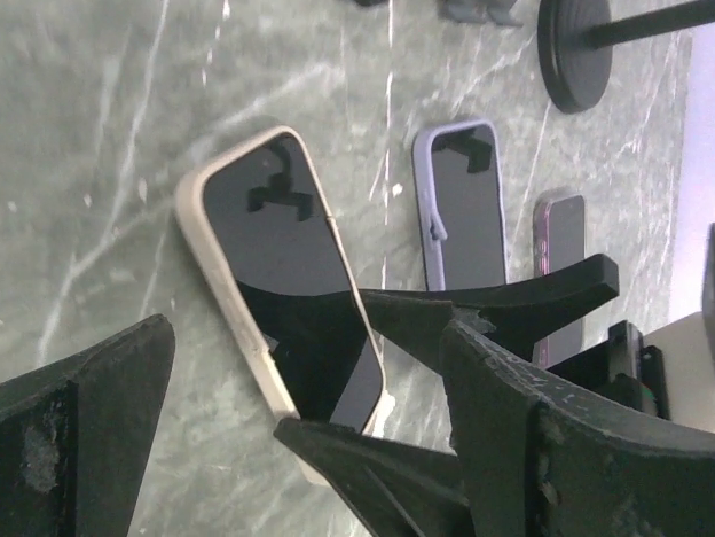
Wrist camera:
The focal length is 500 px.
A card covers exactly one half of the image, right or left. Which half must it be if the part of the round-based pole stand located at (574, 8) is hidden?

right

Which way does the round-based pole stand located at (574, 8) travel if it's shoved outward, away from the photo's middle, left or right?

right

